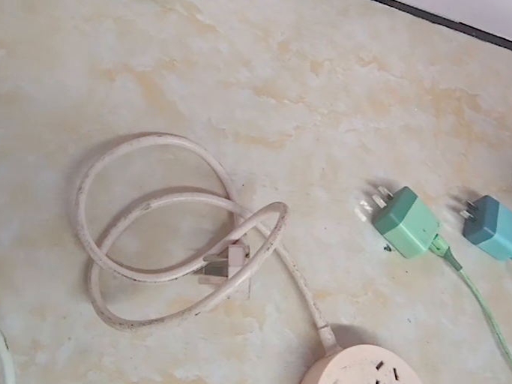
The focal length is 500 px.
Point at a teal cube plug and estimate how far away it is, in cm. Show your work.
Pixel: (408, 226)
Edge pixels: (388, 203), (430, 248)
Size in the image = sqrt((430 - 388)**2 + (248 - 203)**2) = 62 px
Physical size ~ 5.1 cm
Depth = focal length * physical size / size in the image = 500 * 5.1 / 62 = 41.1 cm
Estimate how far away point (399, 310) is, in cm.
42.2
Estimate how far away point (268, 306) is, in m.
0.379
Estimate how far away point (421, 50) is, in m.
0.576
